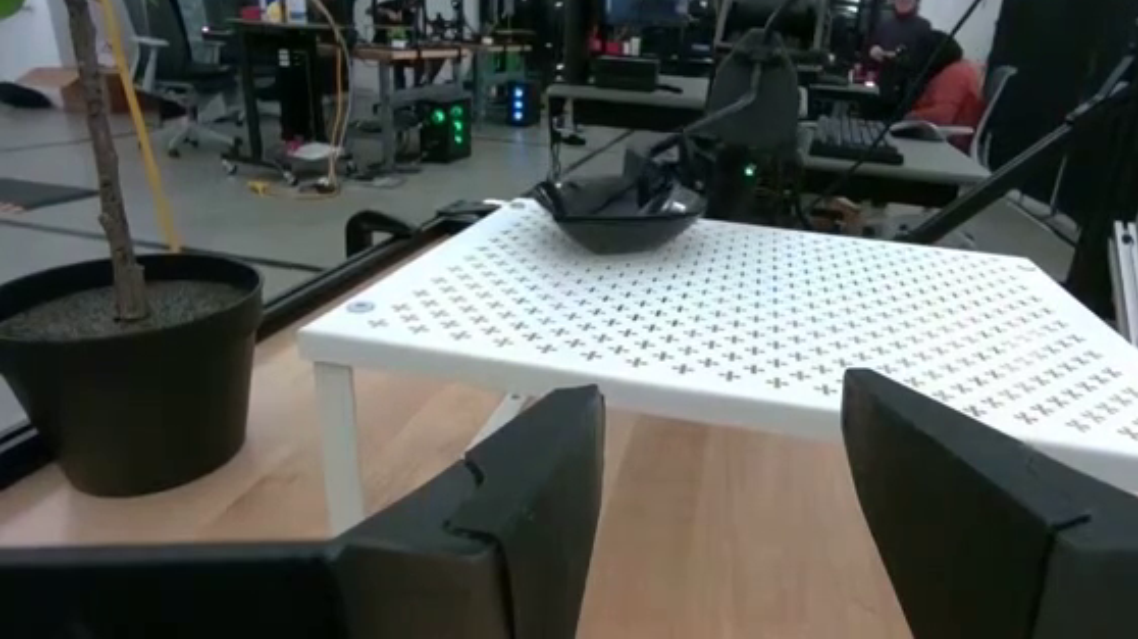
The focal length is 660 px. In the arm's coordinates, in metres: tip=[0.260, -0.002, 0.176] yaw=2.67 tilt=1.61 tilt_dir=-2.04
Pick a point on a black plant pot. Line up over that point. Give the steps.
Black plant pot: at (131, 397)
Going straight down, the gripper lands: below the image
Error right in the image ~ -0.253 m
Error up in the image ~ 0.182 m
Image right, in the arm's axes = (cos(yaw), sin(yaw)) = (cos(2.67), sin(2.67)) = (-0.891, 0.454)
Image up, in the arm's axes = (-sin(yaw), cos(yaw)) = (-0.454, -0.891)
Move = error right * image right + error up * image up = -0.253 * (-0.891, 0.454) + 0.182 * (-0.454, -0.891) = (0.143, -0.277) m
Target = tip + move = (0.260, -0.002) + (0.143, -0.277) = (0.403, -0.279) m
Distance to move = sqrt(0.143**2 + (-0.277)**2) = 0.312 m
Lined up already (within 0.02 m)? 0.312 >= 0.02, so no
